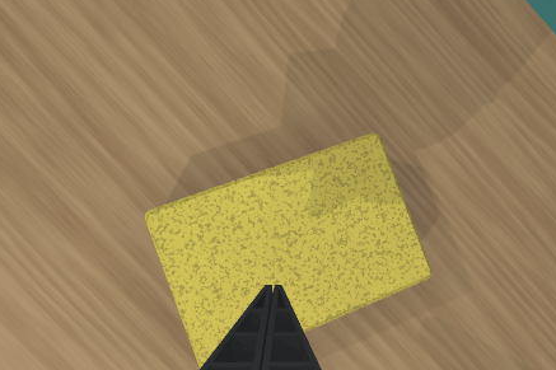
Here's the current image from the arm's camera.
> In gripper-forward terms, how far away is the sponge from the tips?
around 5.3 cm
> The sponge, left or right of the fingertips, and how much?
right: 0.4 cm
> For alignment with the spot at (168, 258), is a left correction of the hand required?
yes
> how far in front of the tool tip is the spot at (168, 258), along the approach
around 4.0 cm
